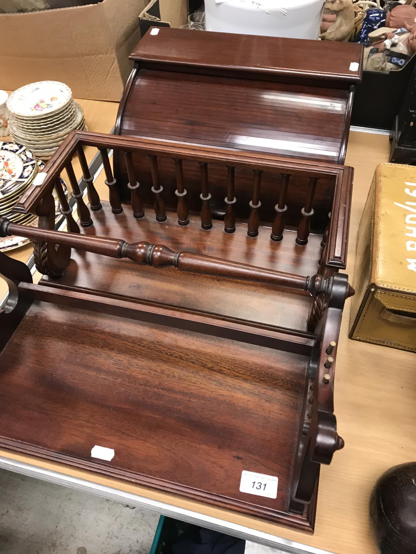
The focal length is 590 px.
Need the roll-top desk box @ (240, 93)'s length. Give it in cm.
Best guess, 37.7 cm.
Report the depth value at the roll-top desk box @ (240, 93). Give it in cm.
98.1 cm.
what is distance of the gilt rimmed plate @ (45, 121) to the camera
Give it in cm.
Estimated at 110.4 cm.
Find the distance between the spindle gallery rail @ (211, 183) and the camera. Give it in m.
The depth is 0.982 m.
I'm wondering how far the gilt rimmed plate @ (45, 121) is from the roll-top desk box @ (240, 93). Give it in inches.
Around 15.0 in, point to point.
